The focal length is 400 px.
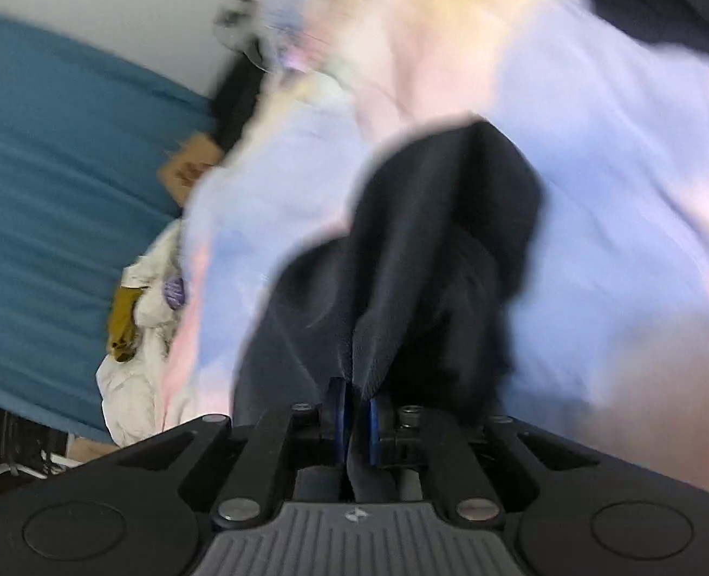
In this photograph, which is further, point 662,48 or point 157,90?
point 157,90

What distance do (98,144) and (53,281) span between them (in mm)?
687

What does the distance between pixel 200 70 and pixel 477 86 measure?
190.4 cm

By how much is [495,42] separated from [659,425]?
1.220 ft

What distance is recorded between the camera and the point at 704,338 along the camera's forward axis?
0.434 ft

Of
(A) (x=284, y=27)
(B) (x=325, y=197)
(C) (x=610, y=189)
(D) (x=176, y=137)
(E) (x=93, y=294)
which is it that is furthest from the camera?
(D) (x=176, y=137)

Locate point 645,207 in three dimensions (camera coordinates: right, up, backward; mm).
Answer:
(158, 44, -173)

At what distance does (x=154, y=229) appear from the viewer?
1745mm

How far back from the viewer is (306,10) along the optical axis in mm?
793

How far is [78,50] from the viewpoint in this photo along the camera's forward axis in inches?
58.06

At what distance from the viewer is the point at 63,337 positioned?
4.743 feet

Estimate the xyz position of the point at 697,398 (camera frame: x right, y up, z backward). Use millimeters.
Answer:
(155, -50, -127)

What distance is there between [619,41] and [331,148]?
1.054 feet

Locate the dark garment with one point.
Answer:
[427, 235]

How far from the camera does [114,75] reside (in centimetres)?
161.8

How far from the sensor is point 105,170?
5.260ft

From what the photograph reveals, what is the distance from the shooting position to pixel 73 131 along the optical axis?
1494 millimetres

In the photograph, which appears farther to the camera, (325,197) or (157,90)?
(157,90)

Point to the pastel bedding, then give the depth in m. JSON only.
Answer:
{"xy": [616, 203], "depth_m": 0.189}
